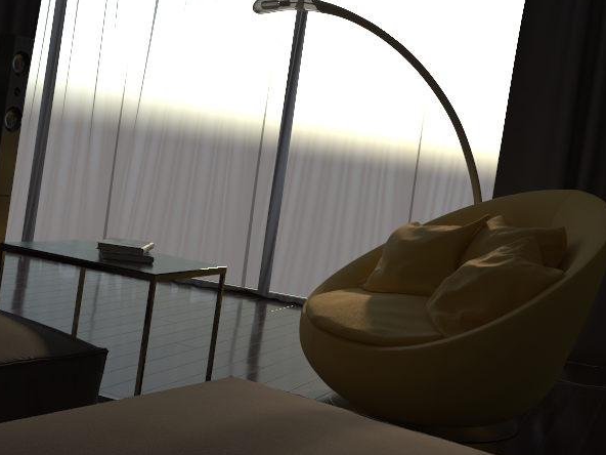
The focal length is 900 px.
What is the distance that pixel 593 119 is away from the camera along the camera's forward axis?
5105mm

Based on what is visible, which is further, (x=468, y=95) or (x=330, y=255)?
(x=330, y=255)

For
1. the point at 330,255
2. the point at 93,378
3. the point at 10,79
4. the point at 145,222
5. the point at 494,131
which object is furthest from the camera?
the point at 145,222

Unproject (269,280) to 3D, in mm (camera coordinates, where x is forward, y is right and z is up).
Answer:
(6150, -223, -353)

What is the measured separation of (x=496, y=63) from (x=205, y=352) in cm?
265

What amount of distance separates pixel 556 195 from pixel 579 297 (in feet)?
3.10

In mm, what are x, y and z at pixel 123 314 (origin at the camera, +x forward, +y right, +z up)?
(5025, -978, -467)

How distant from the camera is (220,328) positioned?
16.4ft

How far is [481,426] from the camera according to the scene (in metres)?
3.61

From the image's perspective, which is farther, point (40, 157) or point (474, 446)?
point (40, 157)

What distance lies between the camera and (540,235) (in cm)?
360

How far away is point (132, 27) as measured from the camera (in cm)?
644

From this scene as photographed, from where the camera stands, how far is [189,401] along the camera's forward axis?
197 cm

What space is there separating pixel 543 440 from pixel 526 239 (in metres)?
0.80

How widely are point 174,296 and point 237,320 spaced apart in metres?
0.68

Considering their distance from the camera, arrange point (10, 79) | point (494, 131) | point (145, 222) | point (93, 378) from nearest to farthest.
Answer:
point (93, 378), point (10, 79), point (494, 131), point (145, 222)

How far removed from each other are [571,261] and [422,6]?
284 centimetres

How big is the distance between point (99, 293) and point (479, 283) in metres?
2.95

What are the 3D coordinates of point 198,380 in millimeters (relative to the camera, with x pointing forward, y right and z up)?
(3828, -434, -632)

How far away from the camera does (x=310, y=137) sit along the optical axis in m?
6.09

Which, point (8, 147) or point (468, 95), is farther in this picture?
point (468, 95)

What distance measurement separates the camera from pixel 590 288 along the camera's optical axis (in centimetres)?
318

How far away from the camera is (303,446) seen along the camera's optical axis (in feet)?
5.55
